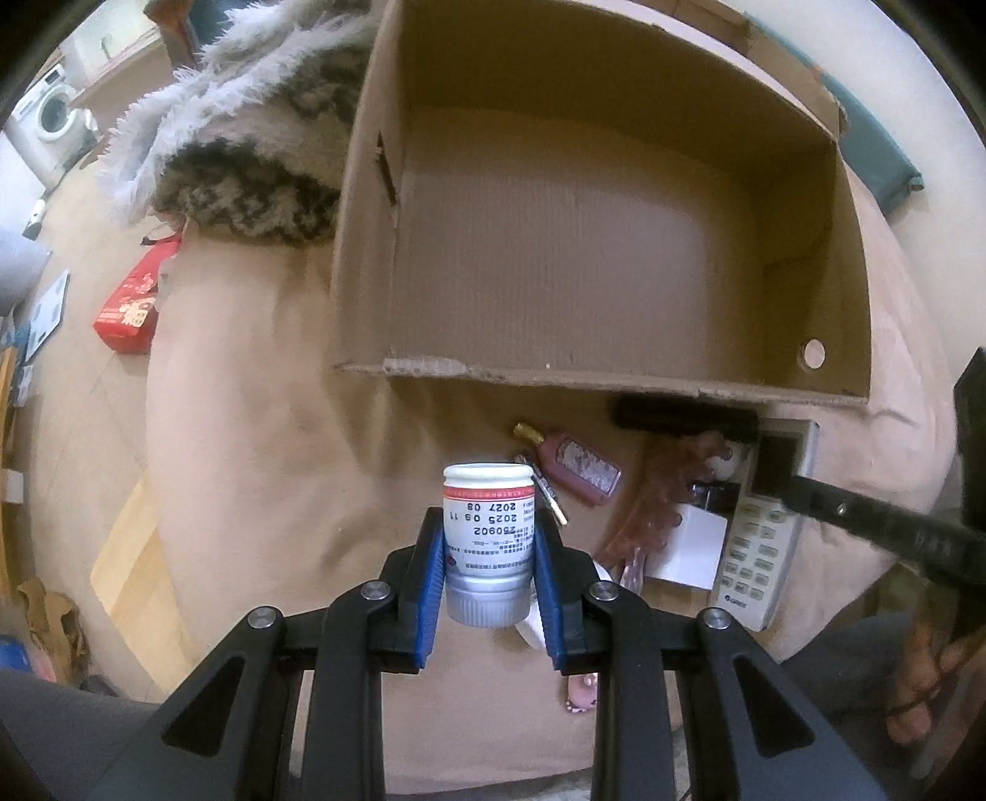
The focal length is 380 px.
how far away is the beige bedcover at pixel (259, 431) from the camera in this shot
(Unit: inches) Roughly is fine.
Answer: 7
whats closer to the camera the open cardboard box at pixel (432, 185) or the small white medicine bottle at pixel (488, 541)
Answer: small white medicine bottle
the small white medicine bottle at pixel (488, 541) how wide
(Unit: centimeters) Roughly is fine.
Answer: 2
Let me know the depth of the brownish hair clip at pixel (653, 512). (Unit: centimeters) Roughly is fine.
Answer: 19
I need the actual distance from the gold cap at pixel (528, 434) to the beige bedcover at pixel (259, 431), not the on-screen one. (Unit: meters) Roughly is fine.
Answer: 0.14
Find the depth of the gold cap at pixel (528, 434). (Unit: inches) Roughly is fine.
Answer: 8
